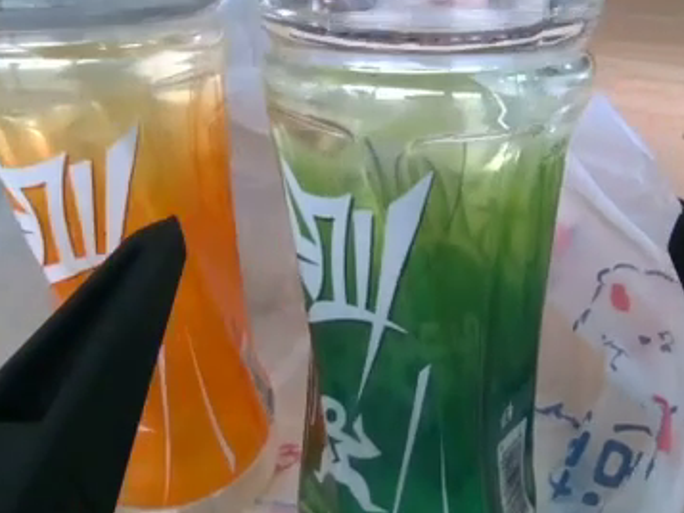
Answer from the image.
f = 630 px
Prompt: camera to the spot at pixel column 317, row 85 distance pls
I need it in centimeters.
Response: About 11.2 centimeters.

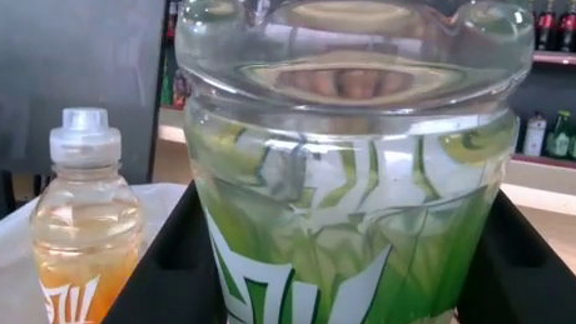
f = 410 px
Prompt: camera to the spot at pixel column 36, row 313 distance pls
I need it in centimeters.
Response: About 33.8 centimeters.

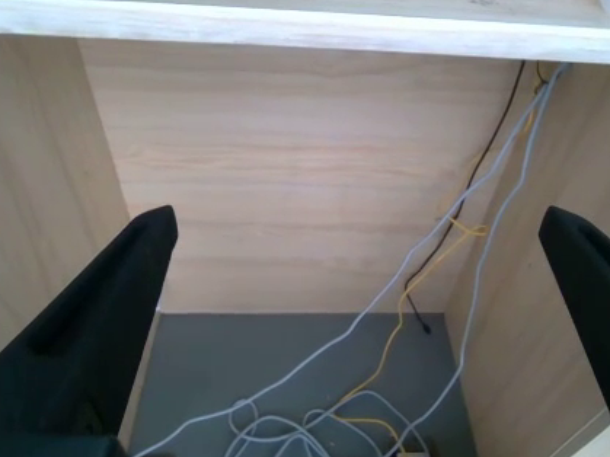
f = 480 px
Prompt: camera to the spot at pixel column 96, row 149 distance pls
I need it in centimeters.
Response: About 81.7 centimeters.

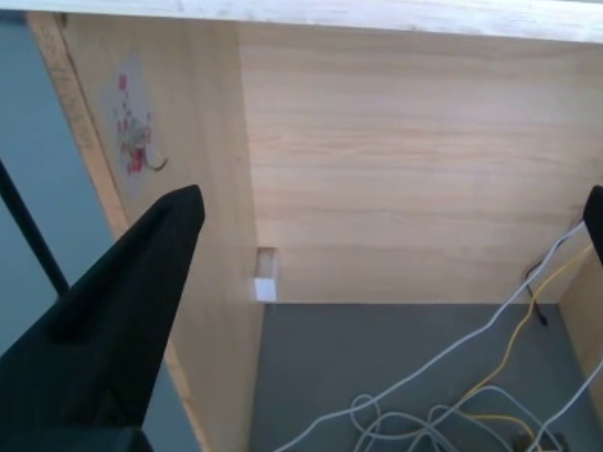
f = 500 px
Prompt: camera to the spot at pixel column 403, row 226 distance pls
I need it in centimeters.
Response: About 100.7 centimeters.

